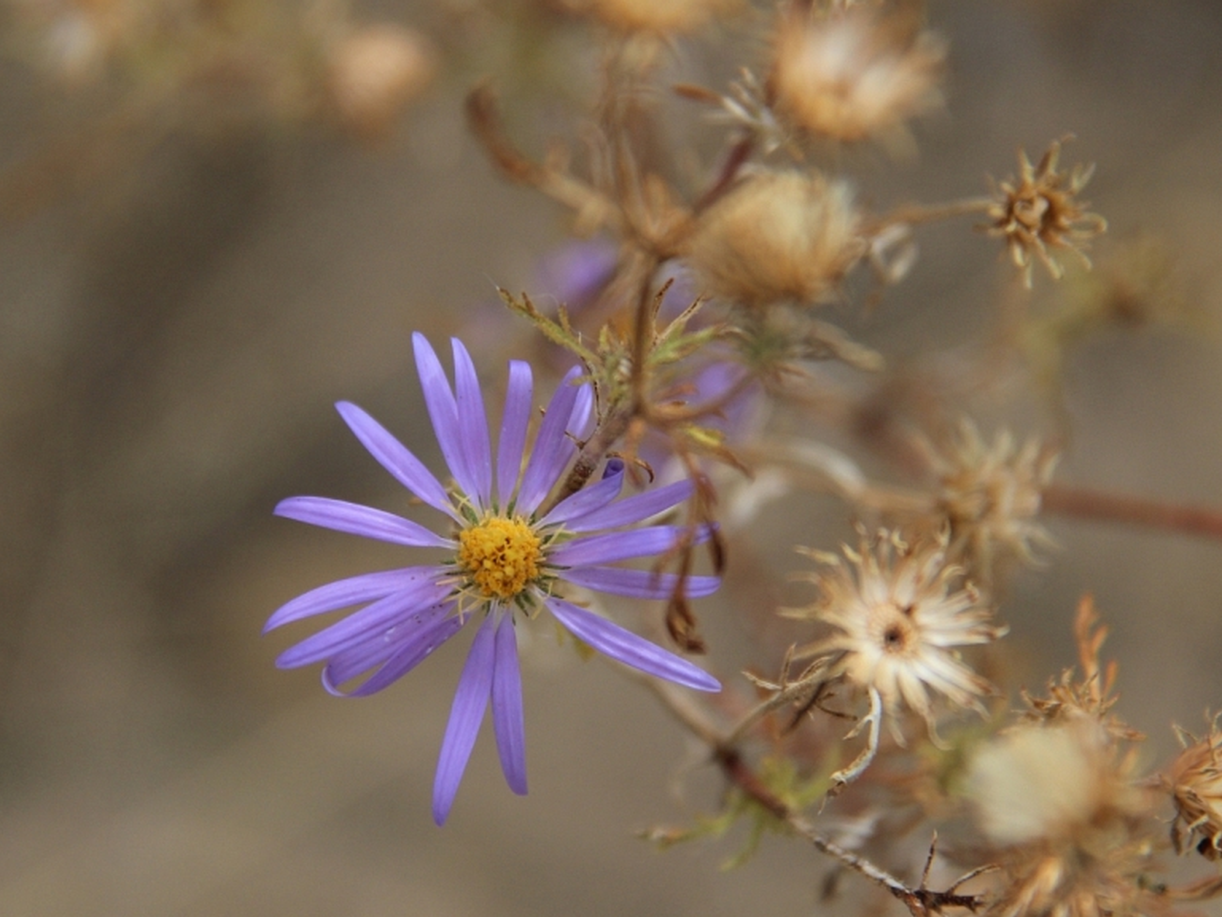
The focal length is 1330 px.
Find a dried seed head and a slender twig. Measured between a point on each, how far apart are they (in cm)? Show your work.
Dried seed head: pixel (901, 621), depth ~ 9.9 cm
Slender twig: pixel (626, 400), depth ~ 9.6 cm
Difference across the image ~ 2.6 cm
Depth difference = 9.9 - 9.6 = 0.3 cm
Total distance = sqrt(difference across the image**2 + depth difference**2) = sqrt(2.6**2 + 0.3**2) = 2.6 cm
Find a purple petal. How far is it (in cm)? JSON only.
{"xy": [463, 720], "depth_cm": 10.5}
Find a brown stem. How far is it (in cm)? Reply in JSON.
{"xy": [791, 819], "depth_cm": 10.6}
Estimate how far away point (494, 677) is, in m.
0.11
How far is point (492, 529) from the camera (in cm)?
10.7
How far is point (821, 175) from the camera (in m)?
0.12
